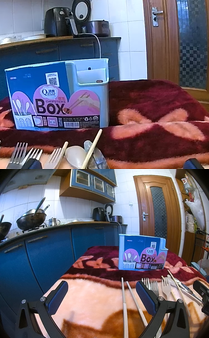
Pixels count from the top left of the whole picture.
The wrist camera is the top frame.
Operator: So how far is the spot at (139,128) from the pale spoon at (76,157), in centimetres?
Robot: 11.2 cm
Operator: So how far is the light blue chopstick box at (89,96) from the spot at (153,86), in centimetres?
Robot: 27.6 cm
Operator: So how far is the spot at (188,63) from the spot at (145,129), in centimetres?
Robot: 130.4 cm
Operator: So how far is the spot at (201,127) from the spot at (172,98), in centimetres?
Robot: 14.1 cm
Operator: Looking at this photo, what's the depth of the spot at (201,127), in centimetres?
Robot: 23.6 cm
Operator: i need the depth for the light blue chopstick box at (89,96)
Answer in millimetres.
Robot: 271 mm
